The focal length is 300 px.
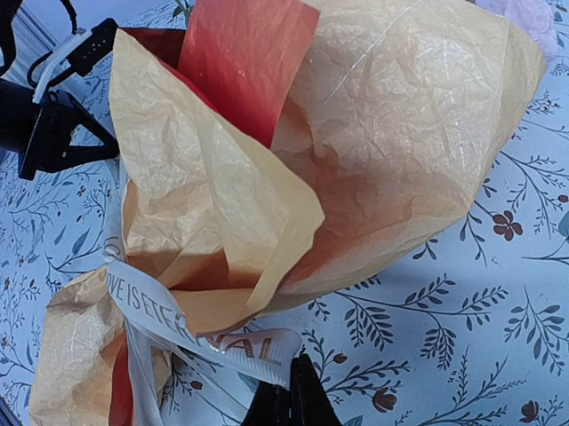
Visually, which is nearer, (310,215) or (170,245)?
(310,215)

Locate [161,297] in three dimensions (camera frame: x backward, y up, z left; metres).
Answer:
(-0.114, -0.035, 0.051)

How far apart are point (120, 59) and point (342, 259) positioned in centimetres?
14.4

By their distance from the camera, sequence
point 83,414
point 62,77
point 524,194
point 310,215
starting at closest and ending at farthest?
point 310,215, point 83,414, point 524,194, point 62,77

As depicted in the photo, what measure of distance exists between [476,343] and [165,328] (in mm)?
144

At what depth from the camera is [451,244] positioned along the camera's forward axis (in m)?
0.147

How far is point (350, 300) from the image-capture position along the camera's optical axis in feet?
0.499

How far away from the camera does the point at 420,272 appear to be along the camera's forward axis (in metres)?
0.147

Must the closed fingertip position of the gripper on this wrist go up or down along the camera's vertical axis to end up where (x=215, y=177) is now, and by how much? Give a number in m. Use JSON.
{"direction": "up", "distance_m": 0.065}

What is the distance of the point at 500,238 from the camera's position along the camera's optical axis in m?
0.139

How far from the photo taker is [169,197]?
136mm

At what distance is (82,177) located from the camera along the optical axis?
284 mm

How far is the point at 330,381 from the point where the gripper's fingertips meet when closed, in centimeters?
5.9

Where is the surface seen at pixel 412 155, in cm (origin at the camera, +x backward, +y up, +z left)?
(-12.3, 2.4, -5.5)

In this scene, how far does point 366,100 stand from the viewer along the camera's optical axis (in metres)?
0.128

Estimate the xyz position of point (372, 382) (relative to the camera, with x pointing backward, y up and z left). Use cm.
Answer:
(-13.0, -8.5, -4.3)

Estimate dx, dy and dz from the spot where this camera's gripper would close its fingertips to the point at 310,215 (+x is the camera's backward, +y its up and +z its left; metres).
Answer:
(-0.002, 0.051, -0.006)

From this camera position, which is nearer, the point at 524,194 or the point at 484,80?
the point at 484,80

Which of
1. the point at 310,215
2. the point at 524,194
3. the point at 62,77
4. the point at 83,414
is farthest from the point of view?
the point at 62,77

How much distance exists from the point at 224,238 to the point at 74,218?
236mm

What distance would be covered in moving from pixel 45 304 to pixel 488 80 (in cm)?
37.4

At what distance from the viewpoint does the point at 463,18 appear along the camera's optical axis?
97 mm

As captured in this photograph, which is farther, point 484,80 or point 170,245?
point 170,245

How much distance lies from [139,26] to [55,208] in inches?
15.65

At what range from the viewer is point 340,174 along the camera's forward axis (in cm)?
13.8

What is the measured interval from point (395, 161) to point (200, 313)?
0.104 meters

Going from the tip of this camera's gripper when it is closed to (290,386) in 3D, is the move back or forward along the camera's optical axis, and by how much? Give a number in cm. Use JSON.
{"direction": "back", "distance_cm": 2.0}
